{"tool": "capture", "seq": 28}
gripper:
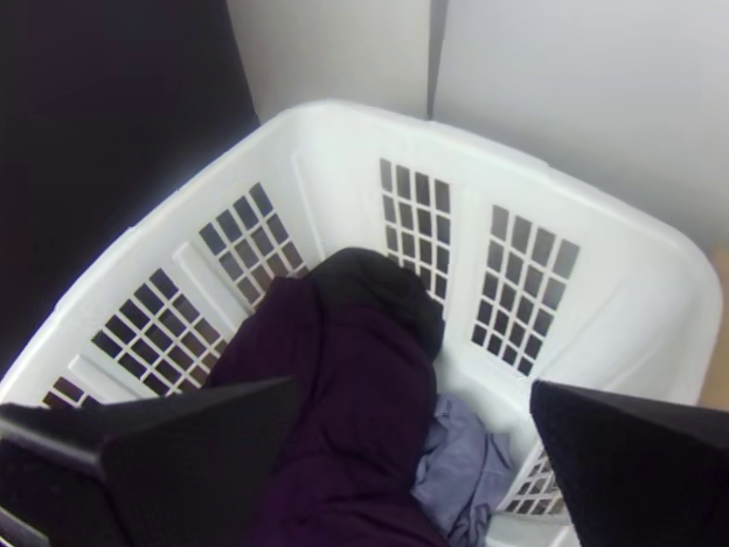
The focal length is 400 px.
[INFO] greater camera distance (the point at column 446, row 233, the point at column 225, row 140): point at column 225, row 140
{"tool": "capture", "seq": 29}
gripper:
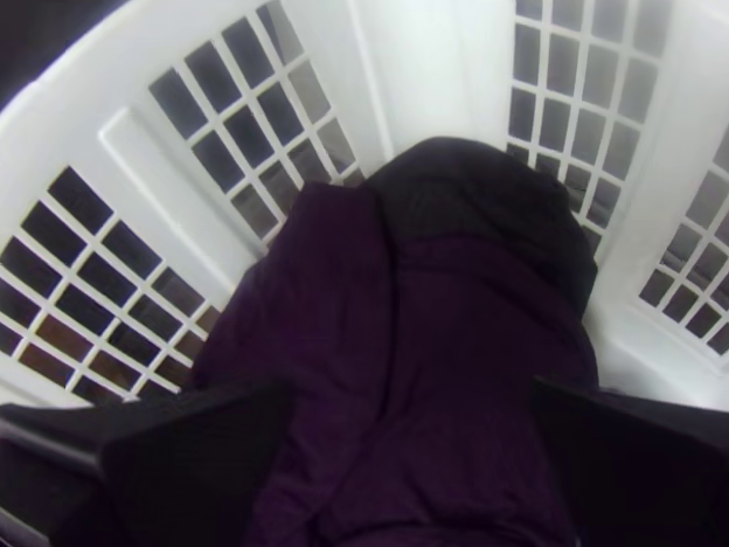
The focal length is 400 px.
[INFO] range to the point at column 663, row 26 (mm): 114
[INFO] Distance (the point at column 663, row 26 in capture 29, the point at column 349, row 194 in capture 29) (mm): 191
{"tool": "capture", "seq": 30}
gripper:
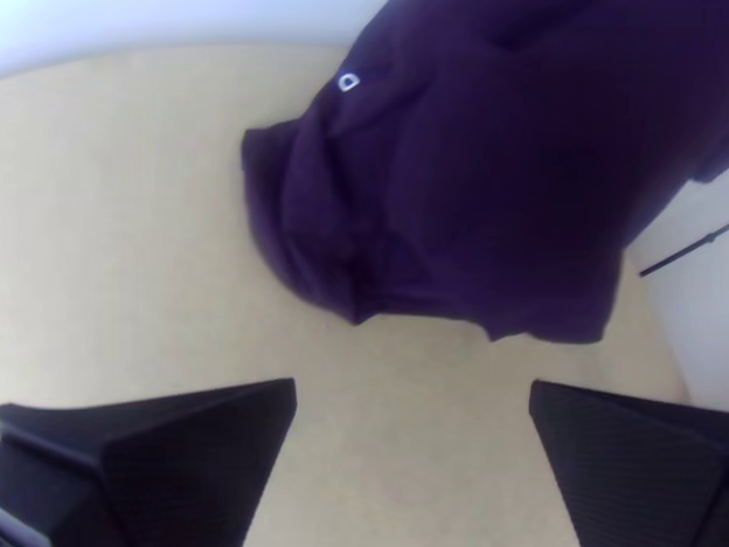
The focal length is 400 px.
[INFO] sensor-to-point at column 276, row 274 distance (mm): 281
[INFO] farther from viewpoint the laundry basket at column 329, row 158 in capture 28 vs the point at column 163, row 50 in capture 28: point at column 163, row 50 in capture 28
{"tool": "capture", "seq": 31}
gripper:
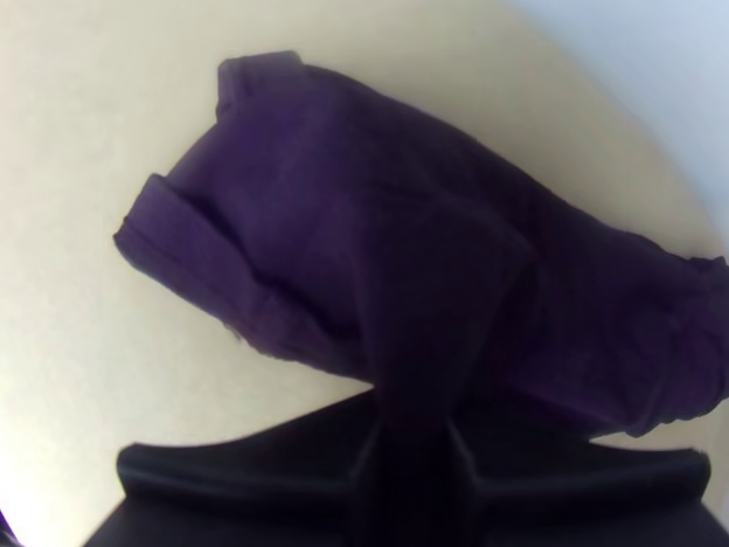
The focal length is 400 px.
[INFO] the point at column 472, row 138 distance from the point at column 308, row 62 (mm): 93
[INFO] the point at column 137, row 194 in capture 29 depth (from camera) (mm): 172
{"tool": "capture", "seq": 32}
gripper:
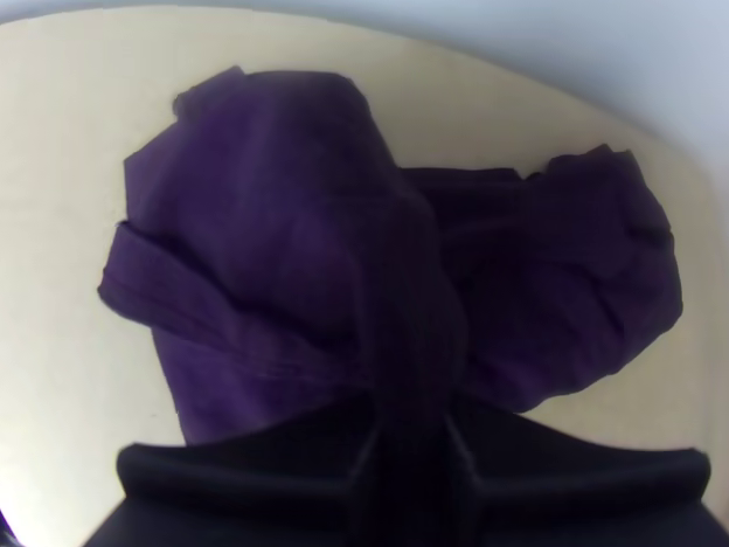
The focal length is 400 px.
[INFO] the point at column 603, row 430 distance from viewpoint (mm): 277
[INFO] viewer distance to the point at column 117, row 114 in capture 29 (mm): 146
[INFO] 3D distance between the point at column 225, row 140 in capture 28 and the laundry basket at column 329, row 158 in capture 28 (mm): 672
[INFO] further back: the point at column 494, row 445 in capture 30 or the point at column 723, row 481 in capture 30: point at column 494, row 445 in capture 30
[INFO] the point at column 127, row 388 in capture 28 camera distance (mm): 351
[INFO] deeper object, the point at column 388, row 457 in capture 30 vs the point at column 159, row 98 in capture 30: point at column 159, row 98 in capture 30
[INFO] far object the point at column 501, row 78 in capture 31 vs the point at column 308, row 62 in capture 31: point at column 501, row 78 in capture 31
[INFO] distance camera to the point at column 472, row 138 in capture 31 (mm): 199
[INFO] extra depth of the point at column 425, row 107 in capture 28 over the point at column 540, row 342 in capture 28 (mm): 207
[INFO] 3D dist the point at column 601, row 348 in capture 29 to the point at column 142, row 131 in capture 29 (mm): 340
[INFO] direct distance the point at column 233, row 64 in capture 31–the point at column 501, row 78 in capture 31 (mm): 158
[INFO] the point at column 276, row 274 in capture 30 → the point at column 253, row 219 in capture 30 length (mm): 44
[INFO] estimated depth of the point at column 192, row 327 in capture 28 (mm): 389
